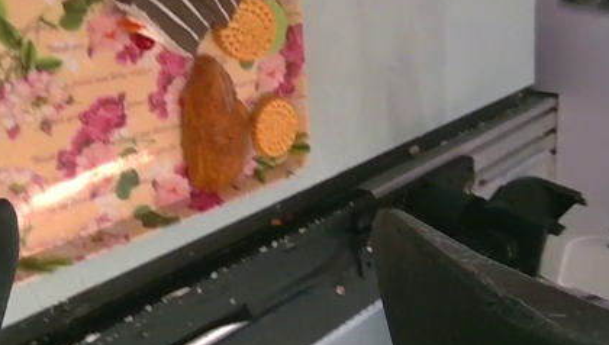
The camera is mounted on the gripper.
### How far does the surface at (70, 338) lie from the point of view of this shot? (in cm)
41.9 centimeters from the camera.

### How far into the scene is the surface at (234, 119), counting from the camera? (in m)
That's 0.454 meters.

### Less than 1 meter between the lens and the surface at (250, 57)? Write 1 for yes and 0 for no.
1

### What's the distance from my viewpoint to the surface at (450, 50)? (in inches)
Depth: 27.1 inches.

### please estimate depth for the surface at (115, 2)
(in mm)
373 millimeters from the camera.

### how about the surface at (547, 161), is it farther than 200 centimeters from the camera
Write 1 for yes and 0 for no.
0

